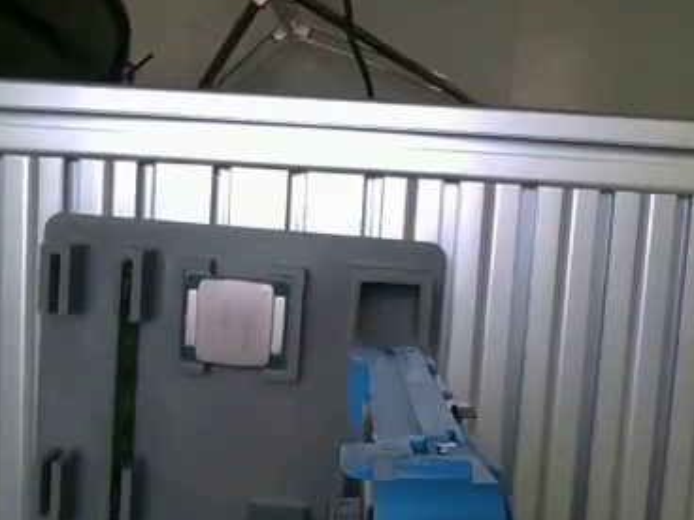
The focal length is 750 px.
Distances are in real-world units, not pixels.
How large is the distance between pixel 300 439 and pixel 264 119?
0.546 ft

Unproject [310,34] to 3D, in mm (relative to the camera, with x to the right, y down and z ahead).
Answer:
(-53, -321, 1083)

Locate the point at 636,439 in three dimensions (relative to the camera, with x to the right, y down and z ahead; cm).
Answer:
(15.3, 9.5, 39.0)

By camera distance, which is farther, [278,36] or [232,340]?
[278,36]

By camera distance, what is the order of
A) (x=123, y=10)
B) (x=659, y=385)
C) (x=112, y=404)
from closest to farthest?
1. (x=112, y=404)
2. (x=659, y=385)
3. (x=123, y=10)

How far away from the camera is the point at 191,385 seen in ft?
1.26

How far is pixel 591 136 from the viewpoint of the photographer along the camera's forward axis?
1.276 feet

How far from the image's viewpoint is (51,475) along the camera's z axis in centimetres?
36.4

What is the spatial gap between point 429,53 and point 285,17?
0.26 meters

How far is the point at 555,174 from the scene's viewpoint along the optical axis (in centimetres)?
38.9

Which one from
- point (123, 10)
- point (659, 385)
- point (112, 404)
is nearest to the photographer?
point (112, 404)

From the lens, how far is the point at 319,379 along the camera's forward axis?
0.38 meters

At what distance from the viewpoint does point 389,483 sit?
11.4cm

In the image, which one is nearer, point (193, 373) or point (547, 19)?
point (193, 373)

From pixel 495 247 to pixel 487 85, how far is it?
857 mm

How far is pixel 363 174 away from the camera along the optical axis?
0.39m

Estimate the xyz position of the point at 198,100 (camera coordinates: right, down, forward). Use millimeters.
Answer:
(-76, -82, 389)

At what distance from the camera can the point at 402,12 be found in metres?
1.19

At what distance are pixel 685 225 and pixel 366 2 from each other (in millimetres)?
896

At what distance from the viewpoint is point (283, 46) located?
1.11 metres

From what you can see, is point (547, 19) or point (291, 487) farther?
point (547, 19)

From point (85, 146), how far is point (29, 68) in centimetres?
87.2

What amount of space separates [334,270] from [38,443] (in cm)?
18.1
